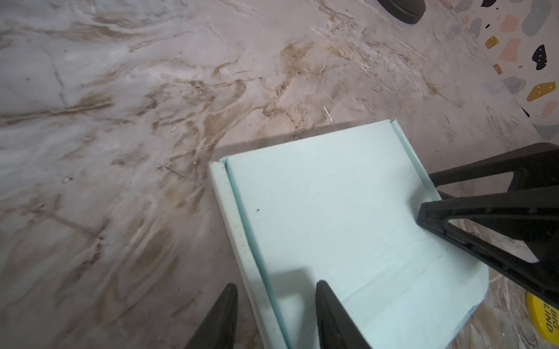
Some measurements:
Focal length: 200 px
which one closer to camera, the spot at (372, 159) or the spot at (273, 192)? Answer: spot at (273, 192)
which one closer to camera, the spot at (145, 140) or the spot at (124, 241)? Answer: spot at (124, 241)
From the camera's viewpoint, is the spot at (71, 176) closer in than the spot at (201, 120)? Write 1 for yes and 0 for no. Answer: 1
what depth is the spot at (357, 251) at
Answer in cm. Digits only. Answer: 11.5
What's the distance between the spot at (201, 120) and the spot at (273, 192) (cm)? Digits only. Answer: 8.7
